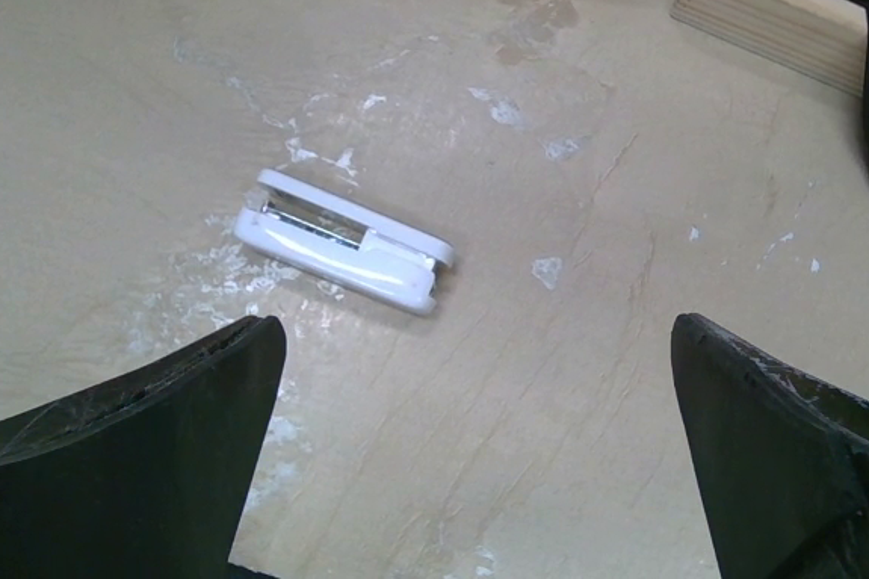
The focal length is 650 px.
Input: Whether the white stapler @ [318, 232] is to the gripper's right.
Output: No
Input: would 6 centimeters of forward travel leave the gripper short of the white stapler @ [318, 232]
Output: Yes
